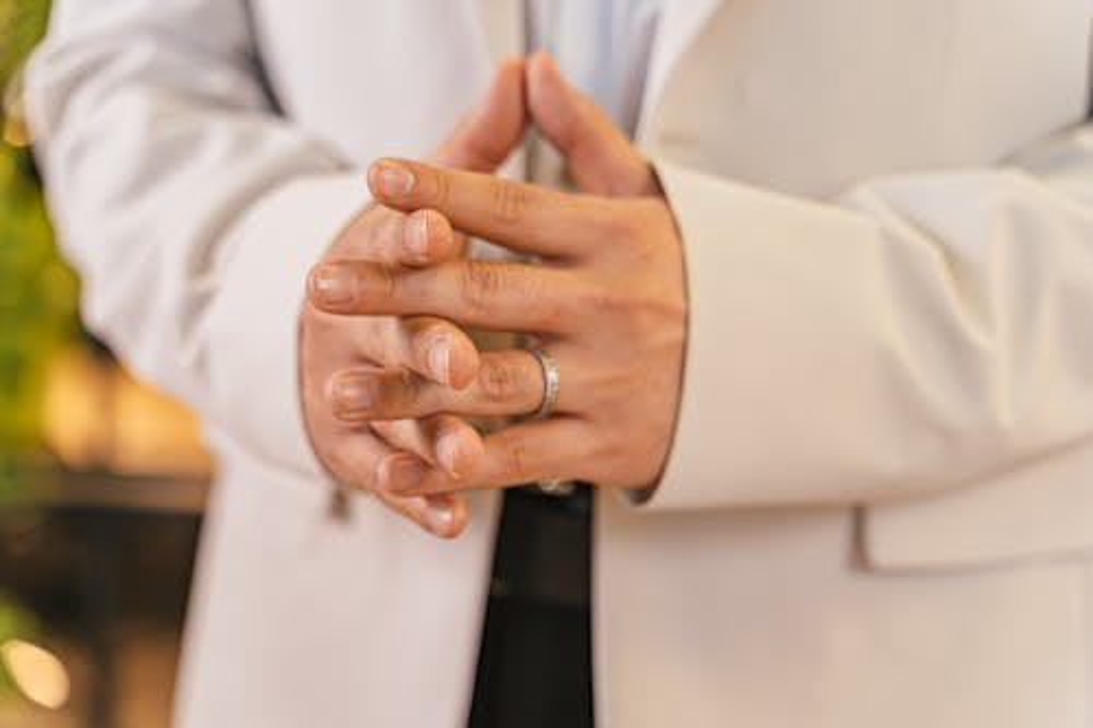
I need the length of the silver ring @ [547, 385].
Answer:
I'd put the silver ring @ [547, 385] at 0.8 inches.
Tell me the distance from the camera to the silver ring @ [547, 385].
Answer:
That's 28.7 inches.
